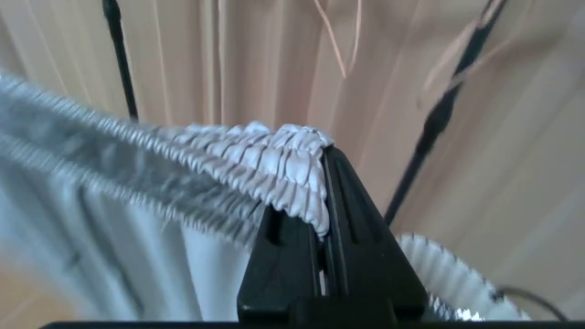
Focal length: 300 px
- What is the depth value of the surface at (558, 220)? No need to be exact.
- 76 cm.
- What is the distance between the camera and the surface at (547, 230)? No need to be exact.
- 79 cm.
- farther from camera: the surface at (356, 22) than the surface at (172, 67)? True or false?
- False.
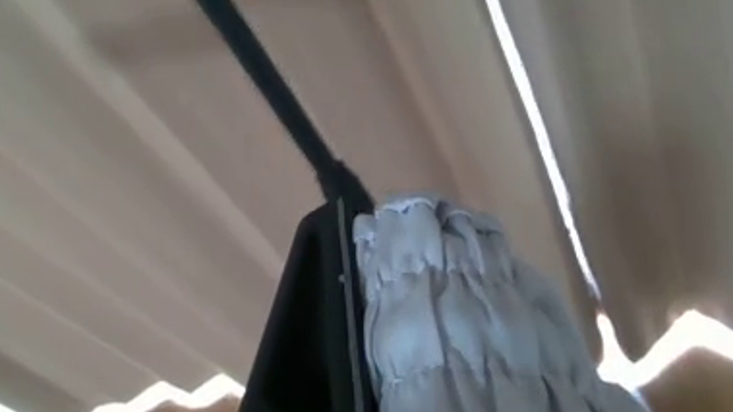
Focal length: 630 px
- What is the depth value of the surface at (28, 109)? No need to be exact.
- 84 cm.
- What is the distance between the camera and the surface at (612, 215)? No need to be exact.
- 94 cm.
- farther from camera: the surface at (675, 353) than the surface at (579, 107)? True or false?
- True.
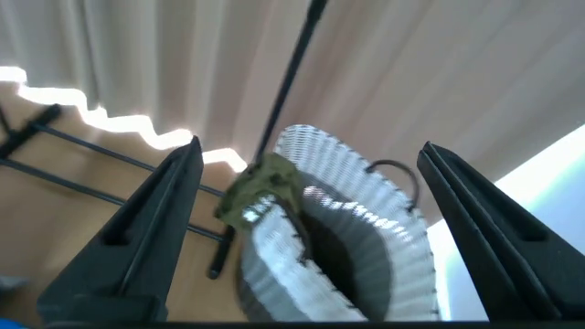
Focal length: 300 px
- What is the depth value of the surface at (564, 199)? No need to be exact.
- 82 cm.
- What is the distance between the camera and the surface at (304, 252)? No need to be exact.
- 55 cm.
